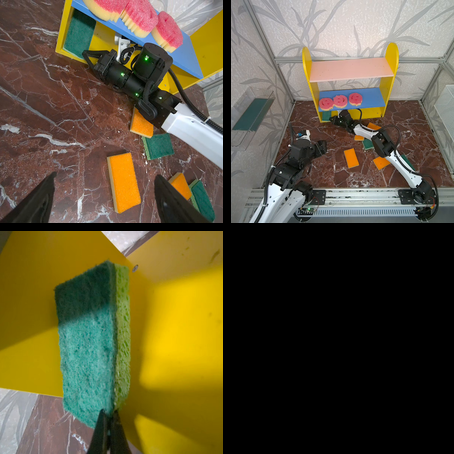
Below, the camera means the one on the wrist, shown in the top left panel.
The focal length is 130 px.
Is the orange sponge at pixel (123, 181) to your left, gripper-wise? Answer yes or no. no
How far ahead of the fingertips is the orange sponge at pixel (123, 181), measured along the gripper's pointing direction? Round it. That'd be 14 centimeters.
